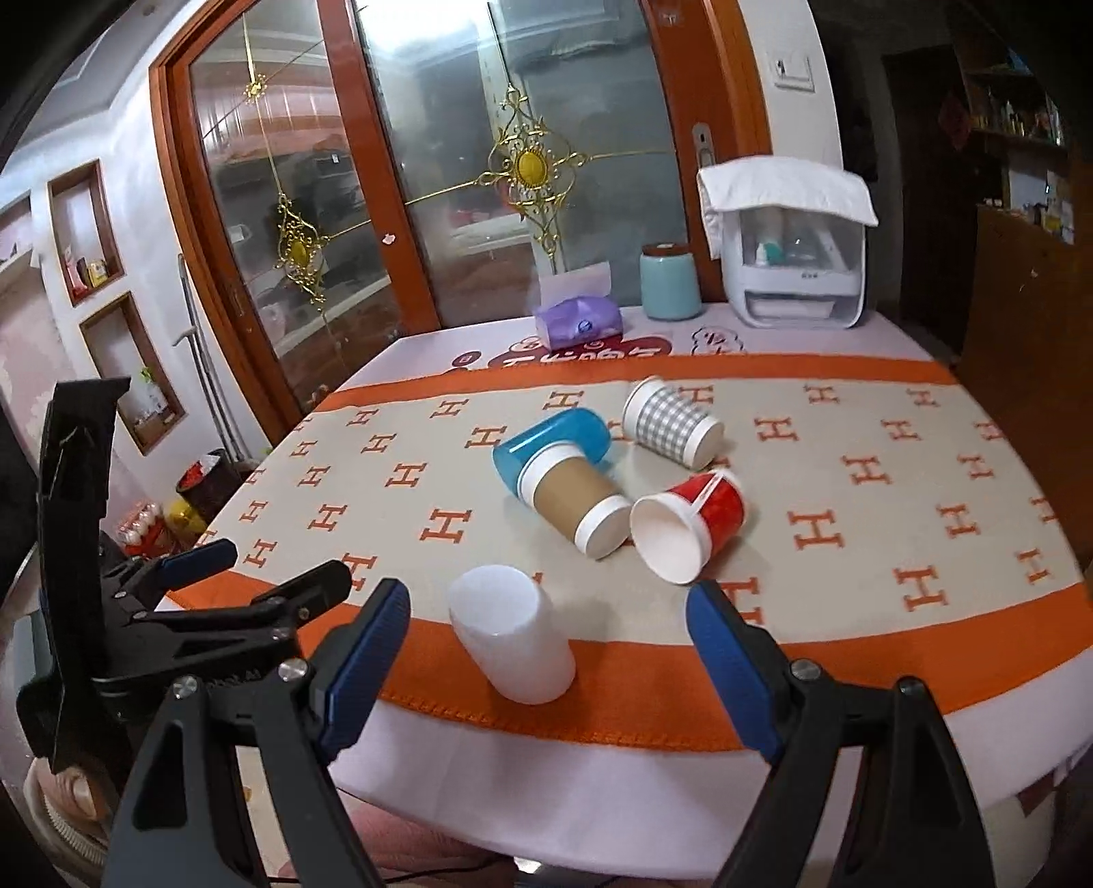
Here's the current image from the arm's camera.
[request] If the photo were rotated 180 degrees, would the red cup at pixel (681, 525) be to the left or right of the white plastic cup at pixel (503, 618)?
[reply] left
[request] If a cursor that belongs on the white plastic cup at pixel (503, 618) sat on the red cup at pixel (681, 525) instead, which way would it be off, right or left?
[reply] right
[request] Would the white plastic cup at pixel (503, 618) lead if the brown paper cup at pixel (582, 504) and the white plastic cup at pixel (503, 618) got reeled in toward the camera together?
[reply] yes
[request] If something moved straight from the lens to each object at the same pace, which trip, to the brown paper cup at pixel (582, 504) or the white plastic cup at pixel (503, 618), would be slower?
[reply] the brown paper cup
